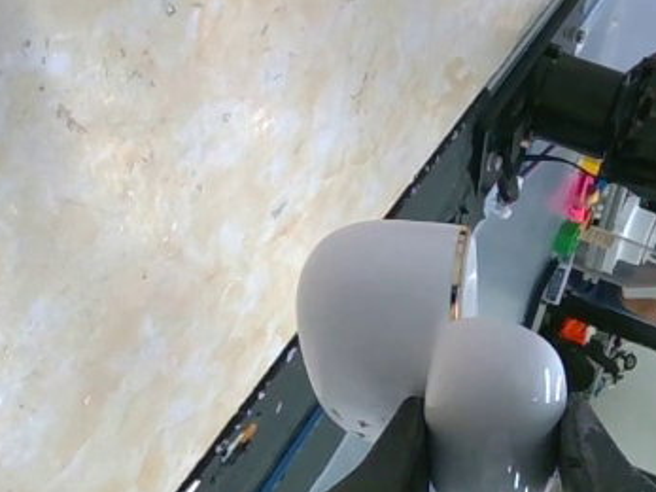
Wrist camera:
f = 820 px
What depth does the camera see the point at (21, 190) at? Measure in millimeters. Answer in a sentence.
The point at (21, 190) has a depth from the camera of 198 mm.

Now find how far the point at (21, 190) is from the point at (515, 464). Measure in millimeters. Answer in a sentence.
The estimated distance from the point at (21, 190) to the point at (515, 464) is 130 mm.

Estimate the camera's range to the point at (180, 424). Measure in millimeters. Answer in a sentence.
From the lens, the point at (180, 424) is about 304 mm away.

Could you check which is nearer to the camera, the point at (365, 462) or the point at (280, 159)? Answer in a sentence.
Between the point at (365, 462) and the point at (280, 159), the one that comes first in depth is the point at (365, 462).

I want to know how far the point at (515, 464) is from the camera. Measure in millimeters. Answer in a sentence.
The z-distance from the camera to the point at (515, 464) is 121 mm.

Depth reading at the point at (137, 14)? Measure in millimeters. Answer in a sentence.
Seen from the camera, the point at (137, 14) lies at a depth of 211 mm.

